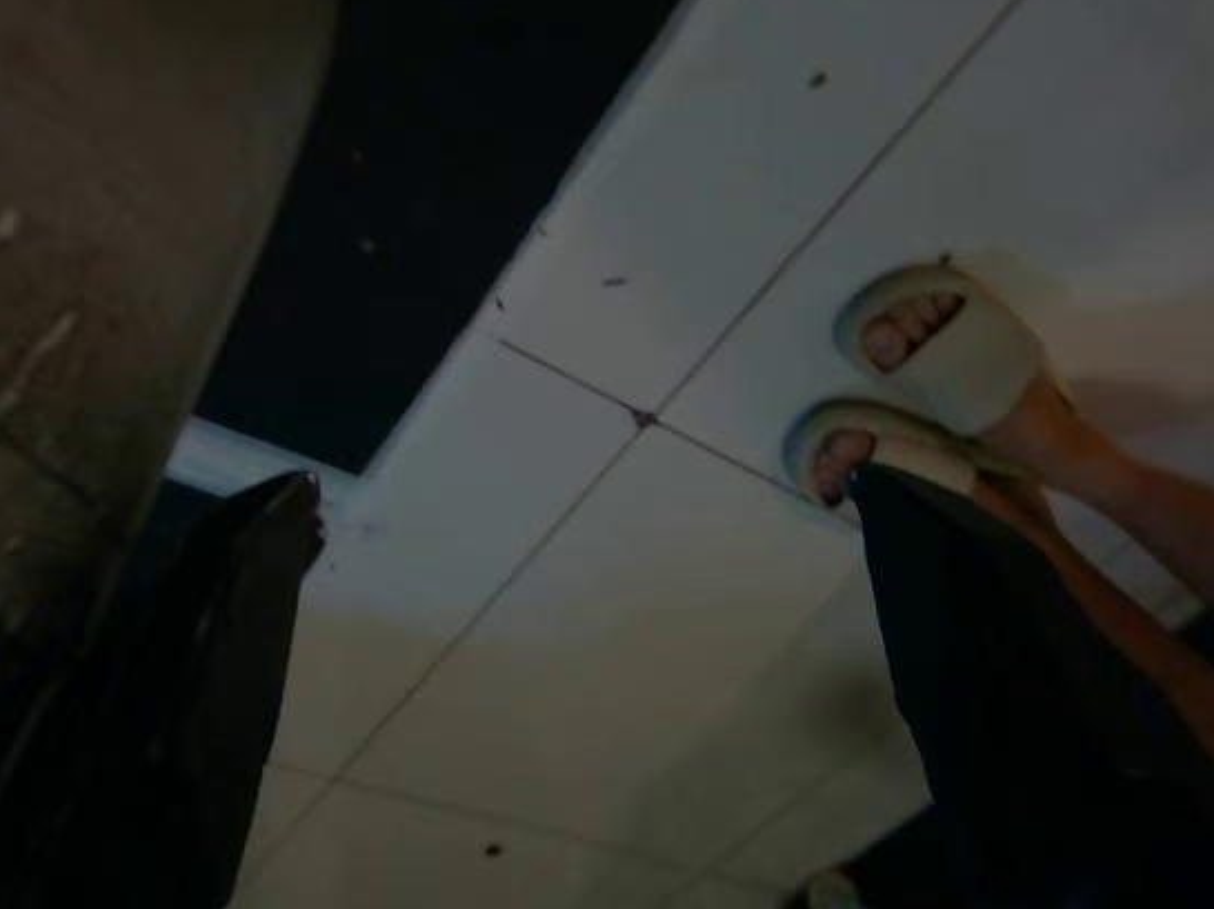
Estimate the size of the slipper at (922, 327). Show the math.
True size ≈ 13.8 cm
Endpoints: (873, 285), (1013, 405)
Size in pixels = √((1013 - 873)² + (405 - 285)²) = 184 px
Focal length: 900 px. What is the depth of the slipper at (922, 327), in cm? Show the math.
Depth = focal length · true size / size in pixels = 900 · 13.8 / 184 = 67.5 cm
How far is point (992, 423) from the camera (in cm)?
69.5
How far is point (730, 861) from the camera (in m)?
1.09
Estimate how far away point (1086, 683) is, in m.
0.07
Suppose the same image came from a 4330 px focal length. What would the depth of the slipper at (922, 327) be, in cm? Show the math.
Depth = focal length · true size / size in pixels = 4330 · 13.8 / 184 = 324.8 cm
